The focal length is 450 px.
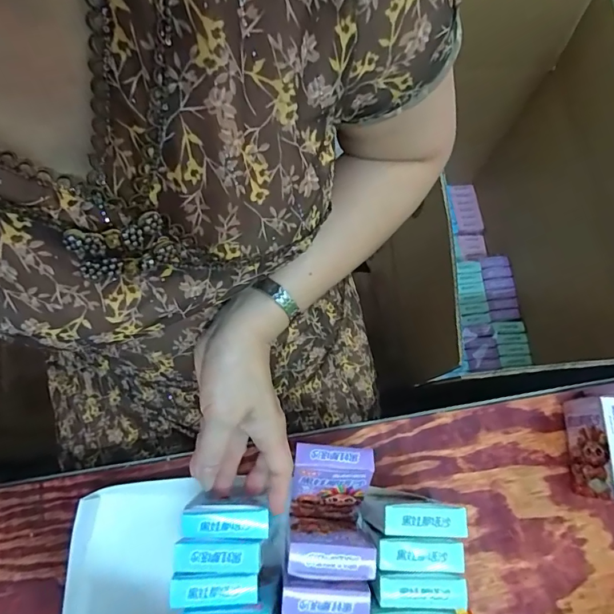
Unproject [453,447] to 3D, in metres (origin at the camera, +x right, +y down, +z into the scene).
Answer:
(0.152, 0.146, 0.467)

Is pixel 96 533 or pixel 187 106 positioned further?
pixel 96 533

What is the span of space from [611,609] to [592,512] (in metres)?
0.084

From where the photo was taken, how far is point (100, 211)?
214mm

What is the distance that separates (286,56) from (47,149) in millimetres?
116

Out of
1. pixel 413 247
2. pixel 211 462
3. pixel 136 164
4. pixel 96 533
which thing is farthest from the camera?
pixel 413 247

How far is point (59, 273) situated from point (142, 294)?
0.044 m

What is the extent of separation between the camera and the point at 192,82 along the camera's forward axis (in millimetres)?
193

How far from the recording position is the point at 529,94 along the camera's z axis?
796mm

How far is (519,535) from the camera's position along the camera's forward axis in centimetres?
44.1

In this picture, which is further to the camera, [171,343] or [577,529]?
[577,529]

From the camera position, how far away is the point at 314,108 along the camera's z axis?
0.764 feet

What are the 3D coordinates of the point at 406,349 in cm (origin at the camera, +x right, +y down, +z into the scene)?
(15.5, 6.5, 69.5)

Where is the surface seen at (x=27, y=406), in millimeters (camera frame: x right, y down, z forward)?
(-550, 195, 874)

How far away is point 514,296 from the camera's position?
0.966m

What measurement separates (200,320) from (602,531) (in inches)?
17.38

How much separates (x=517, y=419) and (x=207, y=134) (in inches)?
16.82

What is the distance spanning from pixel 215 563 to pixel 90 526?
16.2 cm

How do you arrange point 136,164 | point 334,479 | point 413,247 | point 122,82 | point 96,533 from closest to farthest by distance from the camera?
point 122,82, point 136,164, point 334,479, point 96,533, point 413,247

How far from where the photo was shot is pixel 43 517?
1.426 feet

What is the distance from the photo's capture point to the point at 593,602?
0.427m

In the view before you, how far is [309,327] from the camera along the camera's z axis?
1.534ft

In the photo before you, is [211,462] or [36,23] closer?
[36,23]
